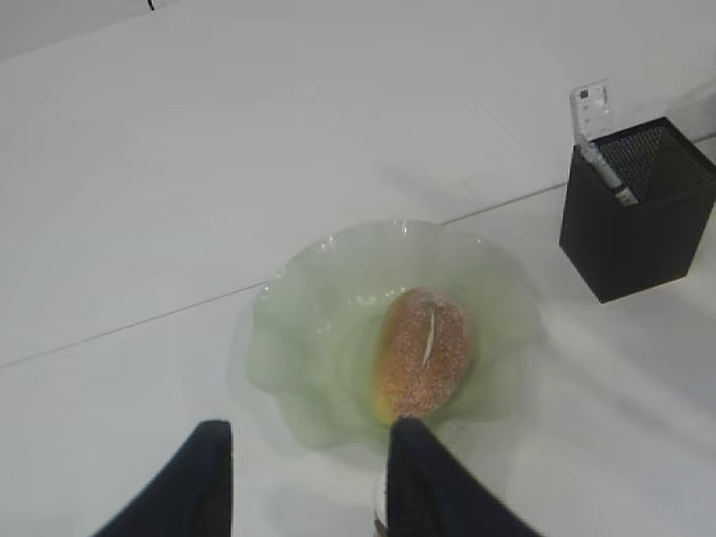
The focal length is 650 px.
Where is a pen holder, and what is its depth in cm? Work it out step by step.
Pixel: (625, 250)
Edges: (614, 135), (663, 281)
Size in the image = √((663 − 614)² + (281 − 135)²) = 154 px
Real size ≈ 12.1 cm
Distance = focal length × real size ÷ size in the image = 650 × 12.1 ÷ 154 = 51.1 cm
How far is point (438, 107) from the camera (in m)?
0.712
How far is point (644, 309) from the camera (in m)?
0.506
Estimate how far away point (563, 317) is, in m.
0.518
